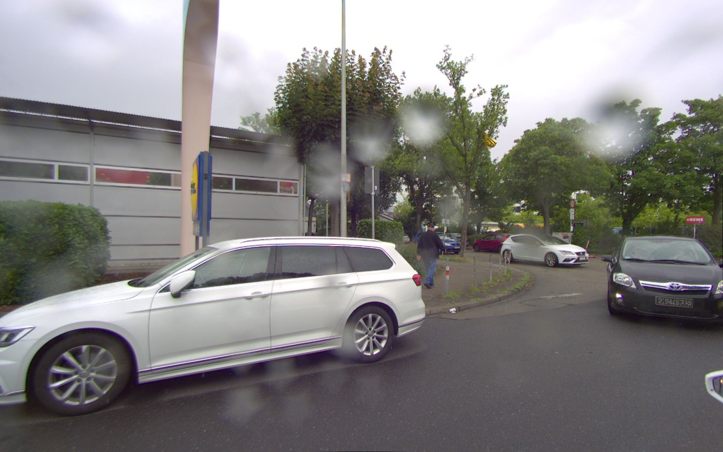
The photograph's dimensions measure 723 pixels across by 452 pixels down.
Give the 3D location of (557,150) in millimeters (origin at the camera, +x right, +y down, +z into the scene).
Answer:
(12338, -4808, 23653)

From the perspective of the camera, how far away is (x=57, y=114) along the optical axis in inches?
478

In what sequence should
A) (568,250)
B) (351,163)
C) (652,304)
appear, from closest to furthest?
(652,304) < (351,163) < (568,250)

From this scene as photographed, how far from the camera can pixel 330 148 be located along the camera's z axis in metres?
11.0

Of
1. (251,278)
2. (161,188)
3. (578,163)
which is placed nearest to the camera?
(251,278)

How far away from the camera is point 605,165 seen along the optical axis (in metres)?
24.2

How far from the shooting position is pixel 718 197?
82.1 ft

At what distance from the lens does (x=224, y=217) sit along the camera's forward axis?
49.0 ft

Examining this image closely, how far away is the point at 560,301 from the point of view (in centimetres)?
816

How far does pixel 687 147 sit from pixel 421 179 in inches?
805

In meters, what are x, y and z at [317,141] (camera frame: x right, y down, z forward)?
(-1.27, -2.26, 9.95)

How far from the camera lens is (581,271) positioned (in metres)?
13.7

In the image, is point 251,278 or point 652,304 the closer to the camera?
point 251,278

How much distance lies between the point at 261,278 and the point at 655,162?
27608mm

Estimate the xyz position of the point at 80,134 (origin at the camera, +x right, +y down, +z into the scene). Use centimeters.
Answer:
(-970, -309, 1266)

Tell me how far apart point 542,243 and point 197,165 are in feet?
49.4

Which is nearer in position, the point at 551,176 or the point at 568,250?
the point at 568,250

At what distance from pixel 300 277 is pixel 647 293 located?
20.3ft

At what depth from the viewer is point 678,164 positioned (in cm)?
2379

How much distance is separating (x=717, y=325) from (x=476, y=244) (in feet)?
78.2

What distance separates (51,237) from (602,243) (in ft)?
96.8

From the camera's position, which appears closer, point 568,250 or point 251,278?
point 251,278

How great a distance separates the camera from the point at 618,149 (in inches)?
952
